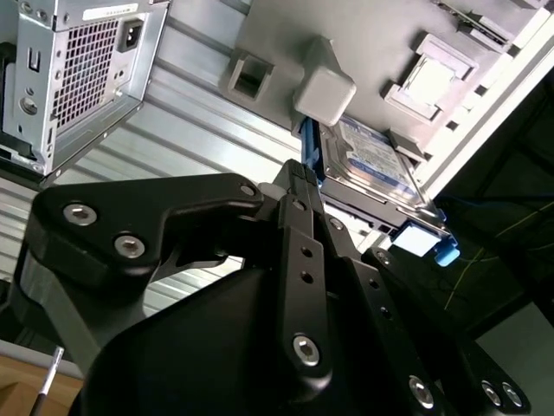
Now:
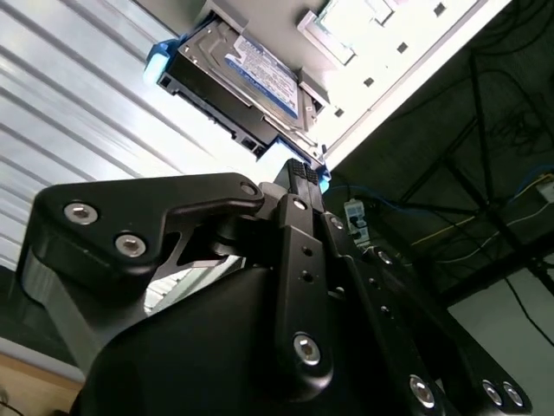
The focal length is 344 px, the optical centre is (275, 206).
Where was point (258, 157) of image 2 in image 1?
[392, 238]
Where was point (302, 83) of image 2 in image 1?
[398, 147]
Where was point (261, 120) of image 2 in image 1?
[395, 211]
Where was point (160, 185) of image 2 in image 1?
on the gripper
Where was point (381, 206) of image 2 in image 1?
[455, 204]
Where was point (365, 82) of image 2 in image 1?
[449, 126]
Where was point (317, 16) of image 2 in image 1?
[401, 86]
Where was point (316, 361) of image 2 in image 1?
on the gripper
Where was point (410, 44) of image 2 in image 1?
[490, 87]
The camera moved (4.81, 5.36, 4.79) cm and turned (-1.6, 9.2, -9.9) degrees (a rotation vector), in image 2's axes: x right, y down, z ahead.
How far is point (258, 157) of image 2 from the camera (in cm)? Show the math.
In image 1: (392, 238)
Lens distortion: small
Without the rotation = (392, 238) rotated by (1.6, -9.2, 9.9) degrees = (327, 241)
Disparity in y = 241 - 157 = 84 px
Pixels from centre = 241 - 206 = 35 px
Depth = (focal length * move down - pixels from centre * move ahead) / disparity = (344 * 5.36 - 35 * 4.79) / 84 = (1843.84 - 167.65) / 84 = 1676.19 / 84 = 20.0 cm
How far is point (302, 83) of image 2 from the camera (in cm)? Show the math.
In image 1: (398, 147)
Lens distortion: small
Without the rotation = (398, 147) rotated by (1.6, -9.2, 9.9) degrees = (348, 156)
Disparity in y = 156 - 83 = 73 px
Pixels from centre = 156 - 206 = -50 px
Depth = (focal length * move down - pixels from centre * move ahead) / disparity = (344 * 5.36 - (-50) * 4.79) / 73 = (1843.84 - (-239.5)) / 73 = 2083.34 / 73 = 28.5 cm
